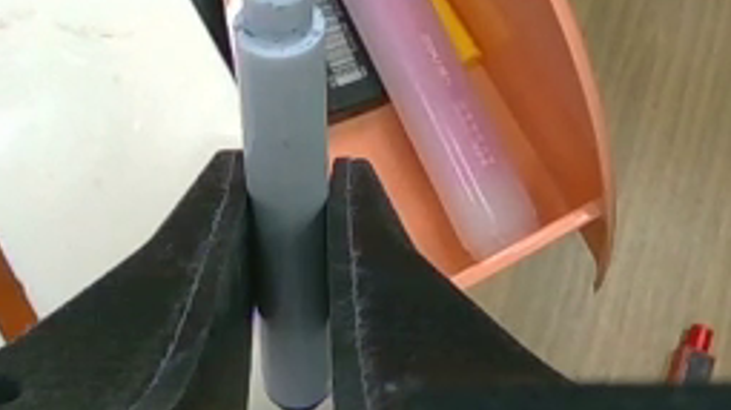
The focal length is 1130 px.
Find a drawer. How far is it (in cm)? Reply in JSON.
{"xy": [543, 12], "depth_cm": 24.5}
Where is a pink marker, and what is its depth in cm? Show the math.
Location: (408, 41)
Opposite edges: (370, 55), (440, 21)
Apparent span = sqrt((440 - 370)**2 + (55 - 21)**2) = 78 px
Physical span ~ 1.9 cm
Depth = focal length * physical span / apparent span = 1130 * 1.9 / 78 = 27.5 cm
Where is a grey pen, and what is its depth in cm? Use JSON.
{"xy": [282, 127], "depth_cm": 11.7}
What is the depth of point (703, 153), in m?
0.486
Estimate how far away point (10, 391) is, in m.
0.074
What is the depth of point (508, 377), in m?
0.077
